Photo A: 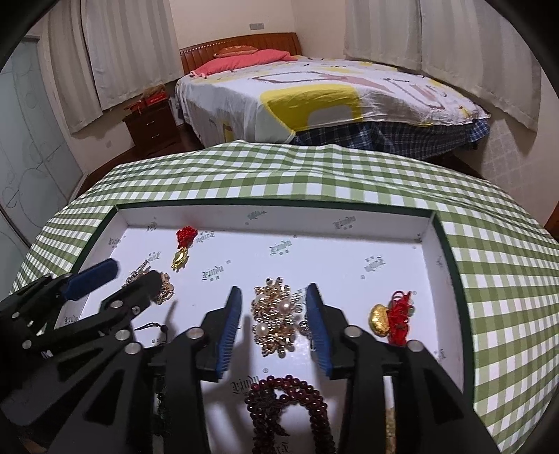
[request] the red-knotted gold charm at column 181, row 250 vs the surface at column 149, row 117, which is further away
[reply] the surface at column 149, row 117
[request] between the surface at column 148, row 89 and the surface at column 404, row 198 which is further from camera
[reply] the surface at column 148, row 89
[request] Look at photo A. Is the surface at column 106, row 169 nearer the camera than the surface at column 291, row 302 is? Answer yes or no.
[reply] no
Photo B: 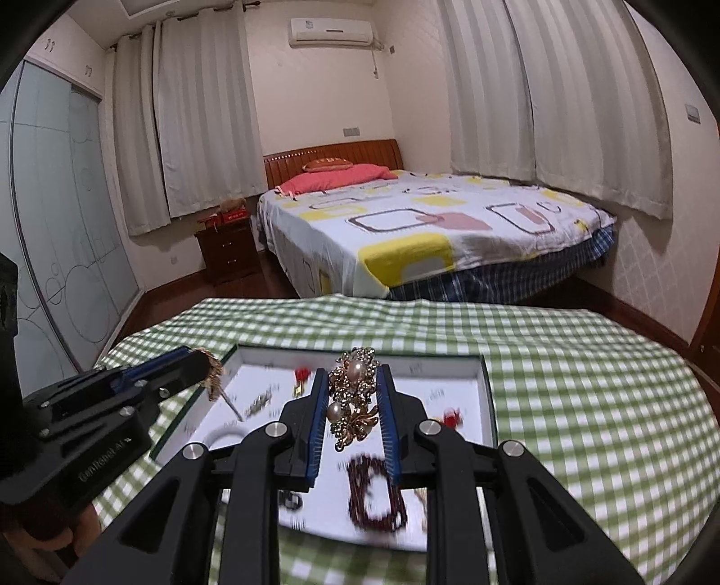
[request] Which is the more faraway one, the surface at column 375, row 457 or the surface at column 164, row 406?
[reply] the surface at column 164, row 406
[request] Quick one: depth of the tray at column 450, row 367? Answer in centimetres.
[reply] 29.7 cm
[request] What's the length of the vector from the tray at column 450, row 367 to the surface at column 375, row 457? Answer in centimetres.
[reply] 13.4 cm
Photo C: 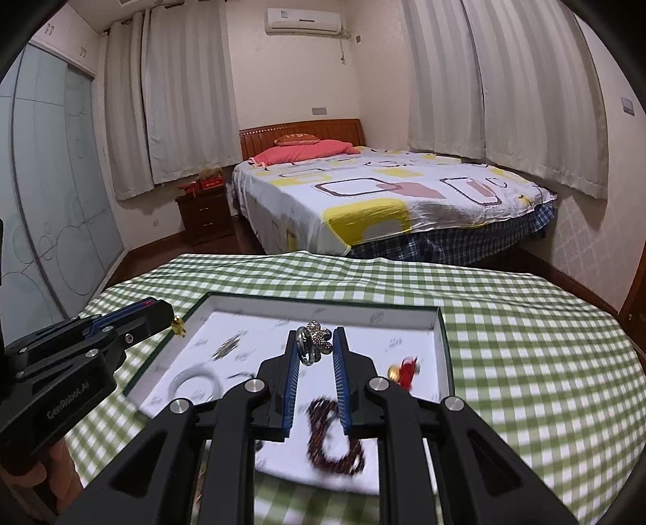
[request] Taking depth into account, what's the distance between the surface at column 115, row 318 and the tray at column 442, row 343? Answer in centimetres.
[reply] 28.3 cm
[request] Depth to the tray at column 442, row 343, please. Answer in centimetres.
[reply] 23.1 cm
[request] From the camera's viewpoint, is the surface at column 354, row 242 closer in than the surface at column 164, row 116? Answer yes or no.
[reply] yes
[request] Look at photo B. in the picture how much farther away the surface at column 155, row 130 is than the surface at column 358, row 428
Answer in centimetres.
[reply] 140.9 cm
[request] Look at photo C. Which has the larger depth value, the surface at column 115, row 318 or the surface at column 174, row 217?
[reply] the surface at column 174, row 217
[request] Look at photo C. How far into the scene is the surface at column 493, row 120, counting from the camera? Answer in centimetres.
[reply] 101.5 cm
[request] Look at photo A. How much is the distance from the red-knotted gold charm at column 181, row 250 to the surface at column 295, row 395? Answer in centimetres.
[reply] 14.9 cm
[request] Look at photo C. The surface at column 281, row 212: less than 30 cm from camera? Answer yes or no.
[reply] no
